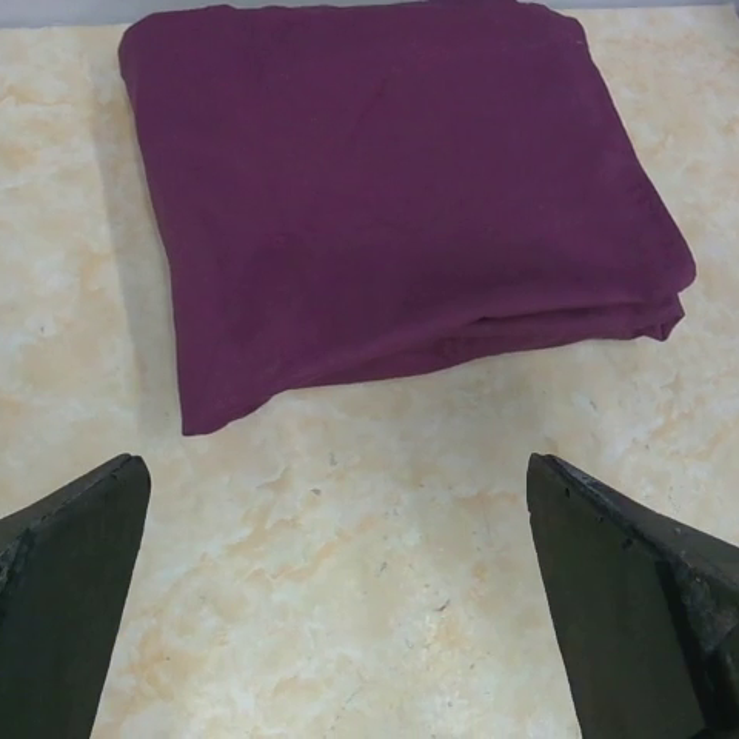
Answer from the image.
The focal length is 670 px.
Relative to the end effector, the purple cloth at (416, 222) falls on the right.
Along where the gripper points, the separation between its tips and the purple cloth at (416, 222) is 30.8 centimeters.
